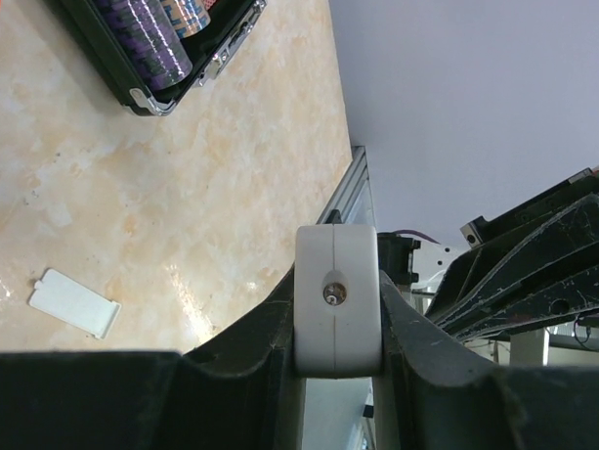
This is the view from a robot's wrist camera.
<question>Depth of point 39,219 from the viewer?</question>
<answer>About 10.3 inches.</answer>
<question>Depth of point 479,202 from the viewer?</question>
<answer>About 33.2 inches.</answer>
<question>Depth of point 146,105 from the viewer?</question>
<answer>About 11.3 inches.</answer>
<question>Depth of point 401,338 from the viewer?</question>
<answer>About 3.3 inches.</answer>
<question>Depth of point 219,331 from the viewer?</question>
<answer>About 17.1 inches.</answer>
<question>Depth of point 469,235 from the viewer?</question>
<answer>About 10.6 inches.</answer>
